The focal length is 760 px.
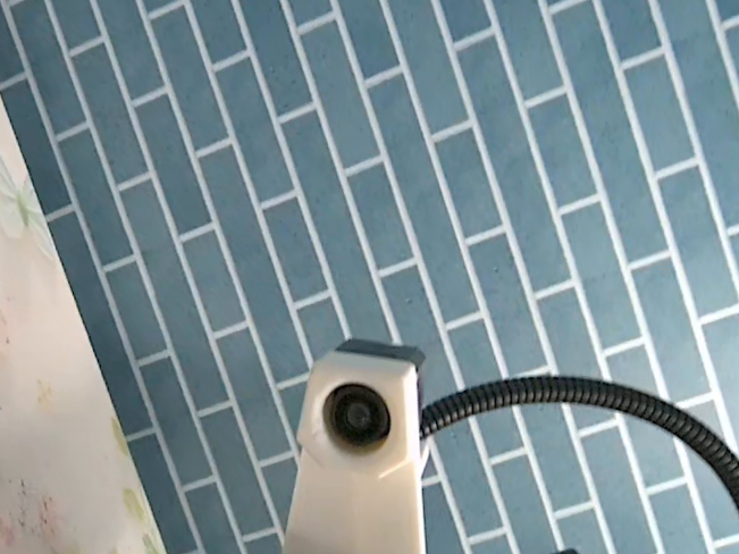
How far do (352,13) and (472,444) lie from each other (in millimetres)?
383

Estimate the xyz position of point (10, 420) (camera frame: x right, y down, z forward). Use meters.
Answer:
(-0.237, 0.089, 0.467)

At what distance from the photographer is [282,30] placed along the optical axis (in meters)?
0.68

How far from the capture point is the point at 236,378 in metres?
0.72

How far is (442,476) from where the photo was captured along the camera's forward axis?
0.74 meters

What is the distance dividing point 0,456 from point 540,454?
0.48 m

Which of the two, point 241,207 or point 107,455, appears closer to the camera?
point 107,455

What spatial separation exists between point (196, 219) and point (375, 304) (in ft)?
0.60

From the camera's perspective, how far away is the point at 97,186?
0.69 metres

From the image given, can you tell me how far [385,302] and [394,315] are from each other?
0.045 feet

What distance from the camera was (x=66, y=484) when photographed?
51.7cm

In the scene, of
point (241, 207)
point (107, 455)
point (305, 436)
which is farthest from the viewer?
point (241, 207)

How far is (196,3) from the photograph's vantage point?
2.225 feet

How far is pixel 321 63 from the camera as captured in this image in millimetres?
690

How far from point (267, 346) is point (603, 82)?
36.8 cm

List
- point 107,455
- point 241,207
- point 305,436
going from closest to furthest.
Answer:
point 305,436 → point 107,455 → point 241,207

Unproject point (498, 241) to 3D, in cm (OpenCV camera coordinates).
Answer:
(10.7, -2.7, 71.4)

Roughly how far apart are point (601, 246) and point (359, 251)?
0.695ft

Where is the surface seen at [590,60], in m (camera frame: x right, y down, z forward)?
(0.180, -0.171, 0.699)

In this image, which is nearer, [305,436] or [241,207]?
[305,436]

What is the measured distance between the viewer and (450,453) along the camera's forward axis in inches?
29.00

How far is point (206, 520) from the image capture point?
2.422 feet
